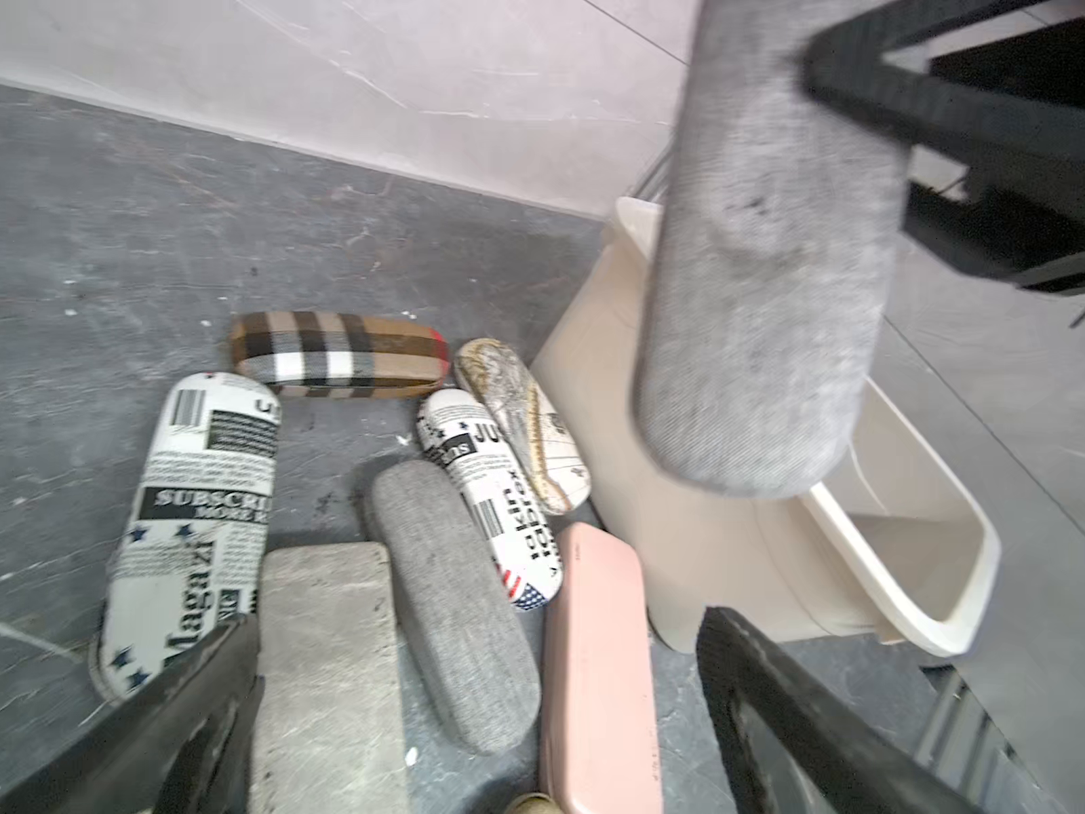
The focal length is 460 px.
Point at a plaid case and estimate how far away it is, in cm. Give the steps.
Location: (327, 354)
Edge pixels: (232, 351), (449, 359)
Apparent size = √((449 − 232)² + (359 − 351)²) = 217 px
Physical size ≈ 15.7 cm
Distance from the camera = focal length × physical size / apparent size = 460 × 15.7 / 217 = 33.3 cm
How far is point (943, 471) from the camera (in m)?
0.361
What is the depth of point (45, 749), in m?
0.187
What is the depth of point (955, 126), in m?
0.105
